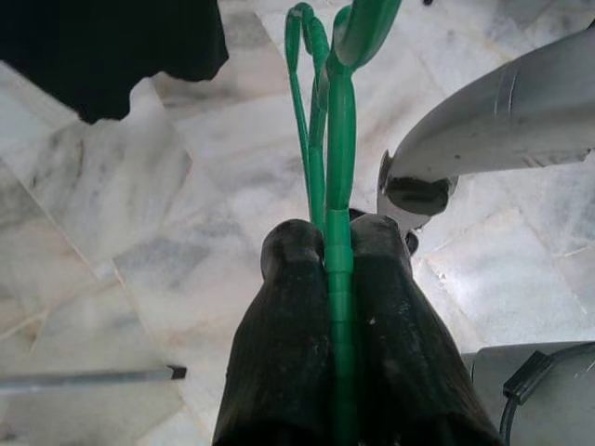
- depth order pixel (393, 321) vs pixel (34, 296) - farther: Pixel (34, 296)
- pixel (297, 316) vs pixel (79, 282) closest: Pixel (297, 316)
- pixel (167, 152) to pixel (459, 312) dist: 71.5 cm
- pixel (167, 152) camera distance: 81.2 cm
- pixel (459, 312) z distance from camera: 78.6 cm
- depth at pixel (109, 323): 72.5 cm
